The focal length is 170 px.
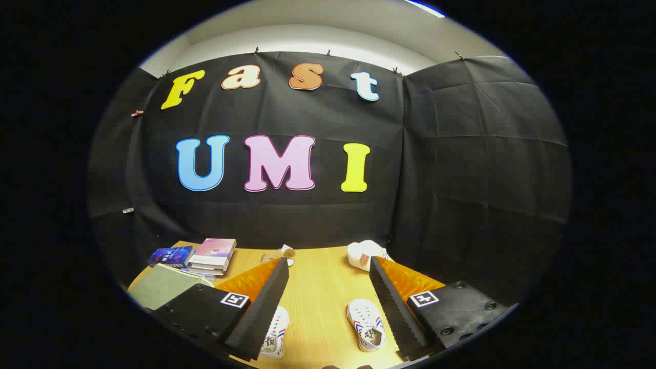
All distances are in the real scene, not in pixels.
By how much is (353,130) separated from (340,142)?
0.126 metres

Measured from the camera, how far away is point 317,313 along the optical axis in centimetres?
35.5

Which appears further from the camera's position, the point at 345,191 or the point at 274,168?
the point at 345,191

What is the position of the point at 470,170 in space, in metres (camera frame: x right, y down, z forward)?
(0.704, -0.119, 0.641)

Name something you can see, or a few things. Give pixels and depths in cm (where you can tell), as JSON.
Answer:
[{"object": "dark blue book", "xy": [170, 255]}, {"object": "wooden table", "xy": [318, 287], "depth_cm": 49.6}]

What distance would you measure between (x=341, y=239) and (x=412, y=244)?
459 mm

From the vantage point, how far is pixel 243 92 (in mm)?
706

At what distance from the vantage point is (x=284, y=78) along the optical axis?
2.526 ft

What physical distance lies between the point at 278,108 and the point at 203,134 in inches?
17.85

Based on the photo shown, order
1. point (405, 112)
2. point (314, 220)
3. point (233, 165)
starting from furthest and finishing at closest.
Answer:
1. point (405, 112)
2. point (314, 220)
3. point (233, 165)

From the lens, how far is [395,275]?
0.336 feet

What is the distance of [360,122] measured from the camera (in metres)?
0.936

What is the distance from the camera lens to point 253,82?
71.8 cm

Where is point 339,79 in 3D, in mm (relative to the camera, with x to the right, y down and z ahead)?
(43, -846, 873)

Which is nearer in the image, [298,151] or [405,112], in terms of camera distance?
[298,151]

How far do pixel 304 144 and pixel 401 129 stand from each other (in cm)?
68.7

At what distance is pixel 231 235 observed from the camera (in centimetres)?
77.7

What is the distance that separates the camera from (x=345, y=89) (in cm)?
89.1
